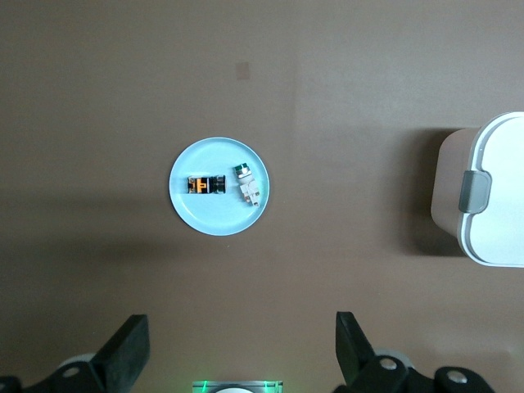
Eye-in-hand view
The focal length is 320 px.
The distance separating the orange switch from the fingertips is 443 mm.
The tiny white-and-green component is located 419 mm from the end effector's fingertips.
